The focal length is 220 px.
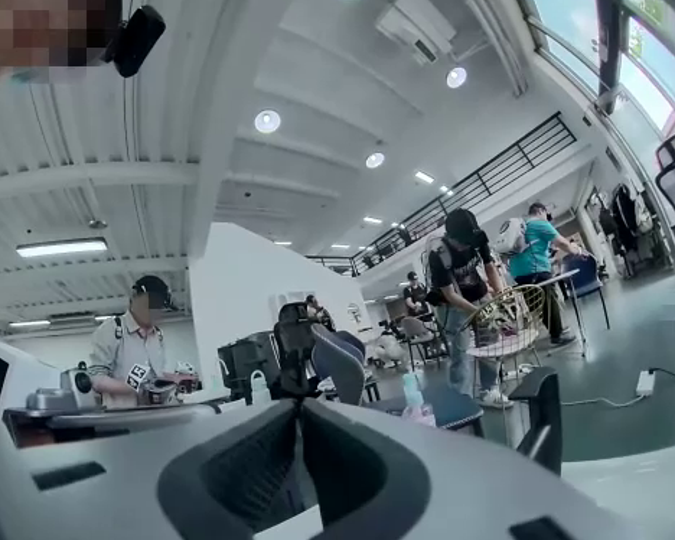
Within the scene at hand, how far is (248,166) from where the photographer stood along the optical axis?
17.594 feet

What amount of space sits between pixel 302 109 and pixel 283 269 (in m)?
3.69

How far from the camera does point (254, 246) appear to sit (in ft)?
13.44

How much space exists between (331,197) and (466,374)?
280.70 inches

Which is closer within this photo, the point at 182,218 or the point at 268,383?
the point at 268,383

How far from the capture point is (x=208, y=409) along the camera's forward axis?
0.10m

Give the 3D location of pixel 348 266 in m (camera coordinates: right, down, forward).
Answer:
(0.375, -0.127, 7.542)

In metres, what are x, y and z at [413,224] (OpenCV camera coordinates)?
(2.272, -1.366, 6.524)

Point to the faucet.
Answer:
(541, 423)

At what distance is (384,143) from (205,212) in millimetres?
5905

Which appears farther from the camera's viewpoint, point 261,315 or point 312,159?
point 312,159

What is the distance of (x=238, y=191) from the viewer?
5844 mm

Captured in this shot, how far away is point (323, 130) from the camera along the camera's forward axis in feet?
17.04

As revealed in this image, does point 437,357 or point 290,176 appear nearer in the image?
point 437,357

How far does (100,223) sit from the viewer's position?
1.25 metres

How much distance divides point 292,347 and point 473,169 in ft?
19.71

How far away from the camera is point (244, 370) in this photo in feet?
7.42

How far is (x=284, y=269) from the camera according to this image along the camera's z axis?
14.379 feet
